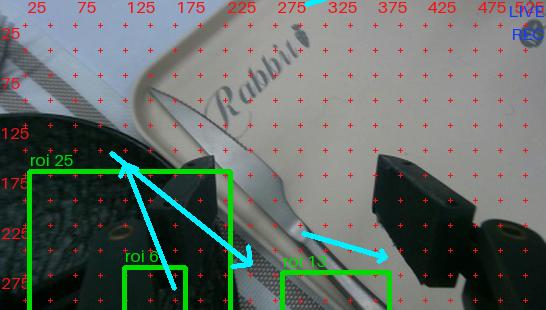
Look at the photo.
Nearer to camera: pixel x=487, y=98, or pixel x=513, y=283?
pixel x=513, y=283
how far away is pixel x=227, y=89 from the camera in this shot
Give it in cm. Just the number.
18.1
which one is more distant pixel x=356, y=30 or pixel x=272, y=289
pixel x=356, y=30
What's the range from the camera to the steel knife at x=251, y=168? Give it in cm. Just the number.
16.7
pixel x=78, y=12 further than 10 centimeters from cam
Yep.
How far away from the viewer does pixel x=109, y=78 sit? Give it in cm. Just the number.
17.8
